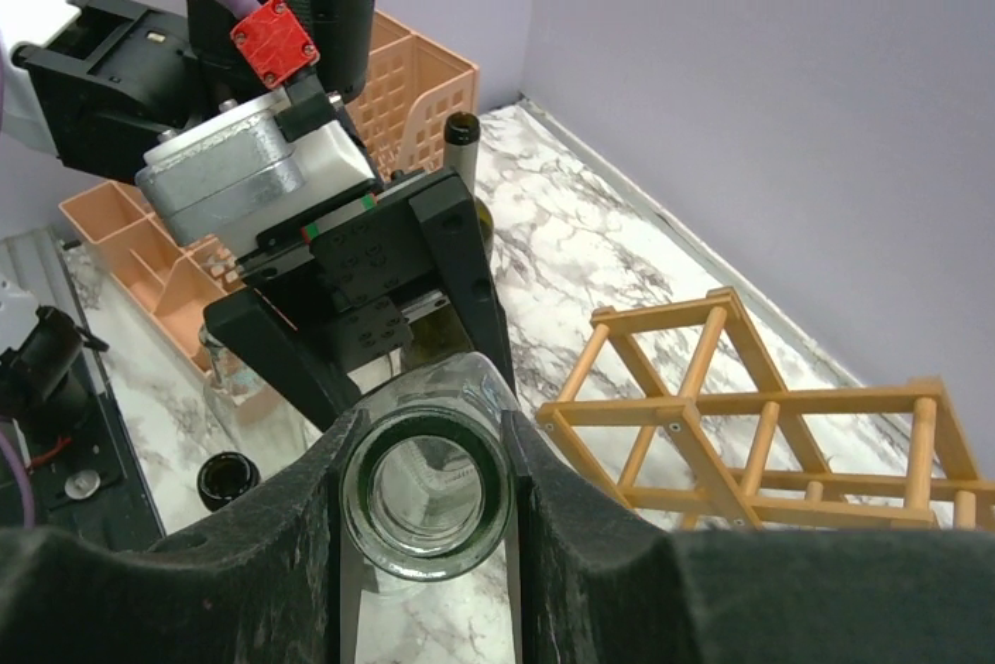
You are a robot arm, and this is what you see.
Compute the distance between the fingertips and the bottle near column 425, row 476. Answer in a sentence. The Euclidean distance from the gripper fingertips to the bottle near column 425, row 476 is 2.7 cm.
